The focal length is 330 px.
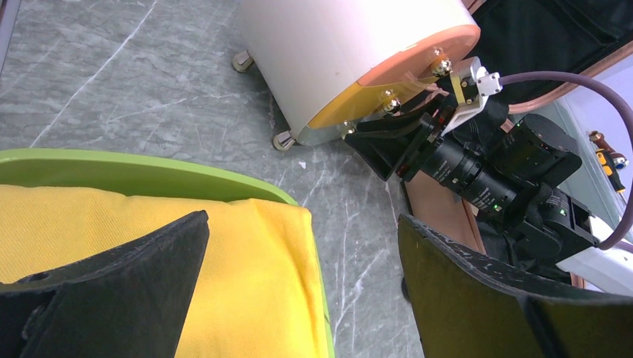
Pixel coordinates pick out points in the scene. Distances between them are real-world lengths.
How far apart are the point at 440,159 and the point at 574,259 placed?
0.619 ft

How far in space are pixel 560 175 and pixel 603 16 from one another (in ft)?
1.349

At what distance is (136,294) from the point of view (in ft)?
0.293

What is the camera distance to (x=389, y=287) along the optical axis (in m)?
0.483

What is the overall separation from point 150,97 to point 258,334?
10.92 inches

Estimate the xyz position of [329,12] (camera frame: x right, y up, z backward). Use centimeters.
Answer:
(1.2, 15.7, -31.1)

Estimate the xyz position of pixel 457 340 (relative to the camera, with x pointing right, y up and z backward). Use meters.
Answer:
(0.038, -0.043, -0.087)

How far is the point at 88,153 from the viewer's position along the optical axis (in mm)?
228

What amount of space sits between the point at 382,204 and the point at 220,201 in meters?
0.325

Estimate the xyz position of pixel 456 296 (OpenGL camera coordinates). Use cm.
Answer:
(3.8, -3.1, -8.8)

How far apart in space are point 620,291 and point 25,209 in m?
0.562

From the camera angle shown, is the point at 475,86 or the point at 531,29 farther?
the point at 531,29

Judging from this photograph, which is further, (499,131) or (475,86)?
(499,131)

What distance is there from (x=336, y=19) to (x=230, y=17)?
0.252 m

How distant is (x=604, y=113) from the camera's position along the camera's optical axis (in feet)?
2.829

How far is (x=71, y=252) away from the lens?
0.638ft

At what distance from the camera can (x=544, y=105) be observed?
79.3cm

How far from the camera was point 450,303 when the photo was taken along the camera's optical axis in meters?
0.092

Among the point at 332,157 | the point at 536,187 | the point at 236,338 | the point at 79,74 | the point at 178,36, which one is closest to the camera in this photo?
the point at 236,338

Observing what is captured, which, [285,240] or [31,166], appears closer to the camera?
[31,166]

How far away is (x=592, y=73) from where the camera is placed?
68.1 centimetres

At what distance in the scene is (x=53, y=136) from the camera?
29.2cm

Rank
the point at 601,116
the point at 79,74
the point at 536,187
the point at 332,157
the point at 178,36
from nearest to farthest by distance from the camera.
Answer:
the point at 79,74
the point at 536,187
the point at 178,36
the point at 332,157
the point at 601,116
